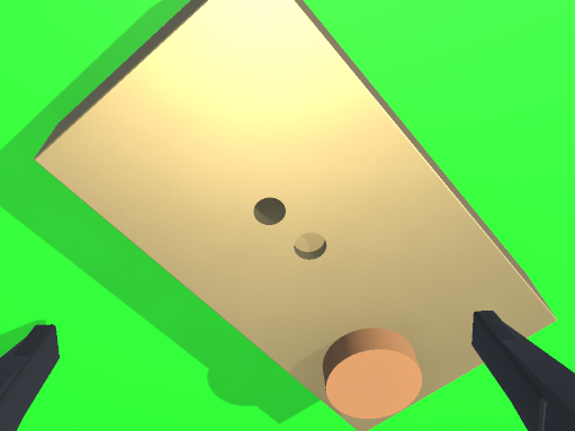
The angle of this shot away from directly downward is 32 deg.
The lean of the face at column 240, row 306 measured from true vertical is 90 deg.
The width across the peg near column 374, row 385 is 4 cm.
